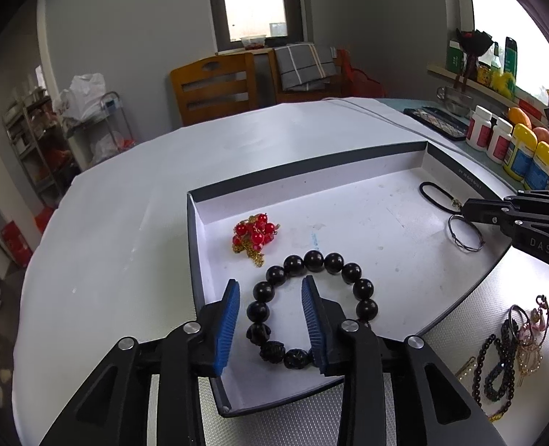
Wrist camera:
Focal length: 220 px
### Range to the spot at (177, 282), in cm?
16.7 cm.

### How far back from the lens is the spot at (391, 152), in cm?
22.5 cm.

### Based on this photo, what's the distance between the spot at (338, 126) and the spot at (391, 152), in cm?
16.3 cm.

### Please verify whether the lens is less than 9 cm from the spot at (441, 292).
No.

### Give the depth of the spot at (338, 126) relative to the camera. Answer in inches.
14.2 in.

